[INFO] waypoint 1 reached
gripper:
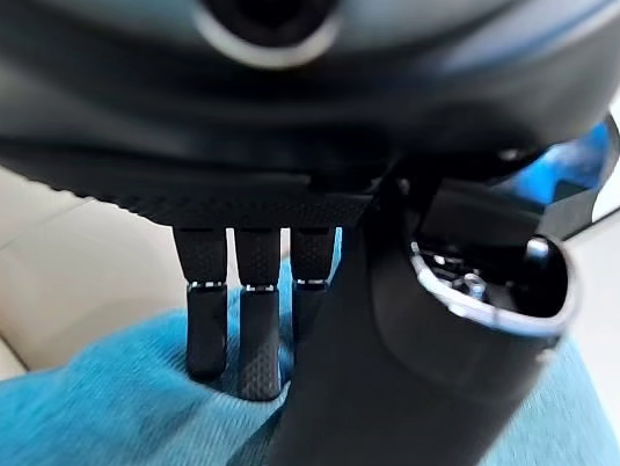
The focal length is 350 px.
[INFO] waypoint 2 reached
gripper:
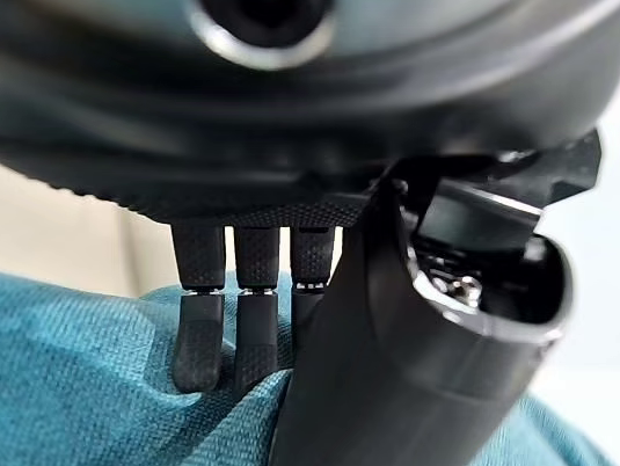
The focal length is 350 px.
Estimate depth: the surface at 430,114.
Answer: 2.0 inches
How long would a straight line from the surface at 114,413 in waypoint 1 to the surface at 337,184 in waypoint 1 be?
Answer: 4.1 inches
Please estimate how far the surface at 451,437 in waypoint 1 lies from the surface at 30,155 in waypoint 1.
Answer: 3.5 inches
